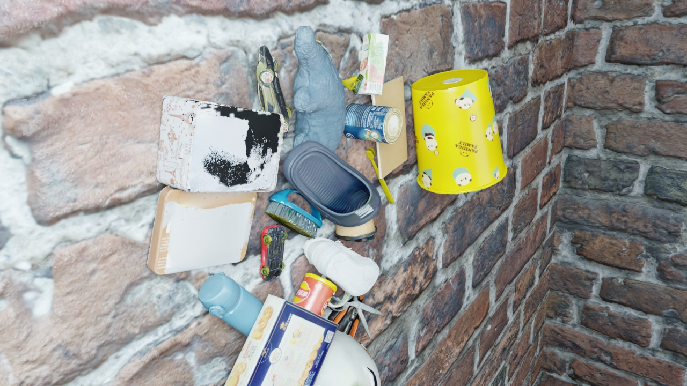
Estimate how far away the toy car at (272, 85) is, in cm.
81.5
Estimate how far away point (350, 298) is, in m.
1.167
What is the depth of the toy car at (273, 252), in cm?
90.0
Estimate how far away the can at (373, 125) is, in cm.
101.5
